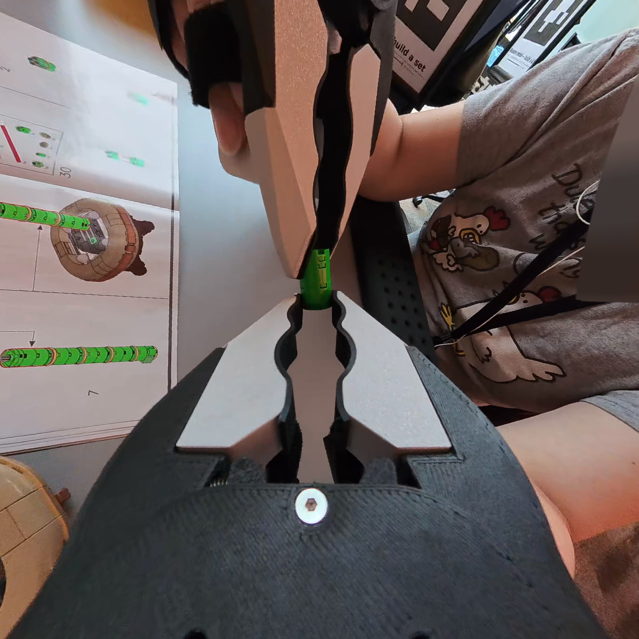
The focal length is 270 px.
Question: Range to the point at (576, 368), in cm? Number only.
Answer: 28.2

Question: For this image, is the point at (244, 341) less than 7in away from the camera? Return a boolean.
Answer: true

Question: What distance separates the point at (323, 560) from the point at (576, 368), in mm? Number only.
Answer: 359

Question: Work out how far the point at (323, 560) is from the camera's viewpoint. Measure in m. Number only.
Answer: 0.044

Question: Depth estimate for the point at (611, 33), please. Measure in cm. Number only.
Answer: 219.3

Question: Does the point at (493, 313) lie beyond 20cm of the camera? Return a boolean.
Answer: true

